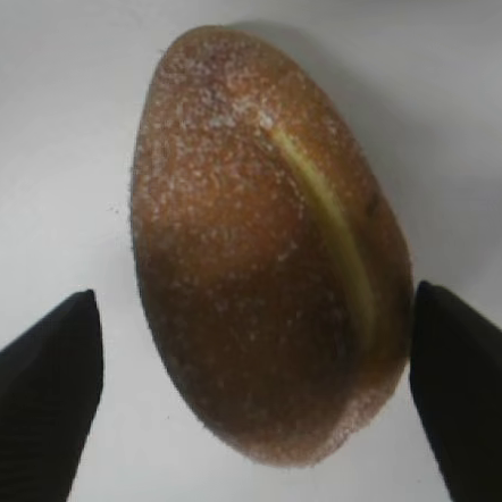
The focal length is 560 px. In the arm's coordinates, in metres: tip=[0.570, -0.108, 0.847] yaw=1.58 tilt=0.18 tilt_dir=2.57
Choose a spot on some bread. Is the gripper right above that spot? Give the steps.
Bread: at (260, 264)
Where the gripper would land: (257, 325)
Gap right in the picture ≈ 0.000 m
Gap up in the picture ≈ 0.016 m
Picture right, in the arm's axes = (cos(yaw), sin(yaw)) = (cos(1.58), sin(1.58)) = (-0.009, 1.000)
Picture up, in the arm's axes = (-sin(yaw), cos(yaw)) = (-1.000, -0.009)
Move = gap right * picture right + gap up * picture up = 0.000 * (-0.009, 1.000) + 0.016 * (-1.000, -0.009) = (-0.016, 0.000) m
Target = tip + move = (0.570, -0.108) + (-0.016, 0.000) = (0.554, -0.108) m
Distance to move = sqrt((-0.016)^2 + 0.000^2) = 0.016 m
Lined up (within 0.02 m)? 0.016 < 0.02, so yes
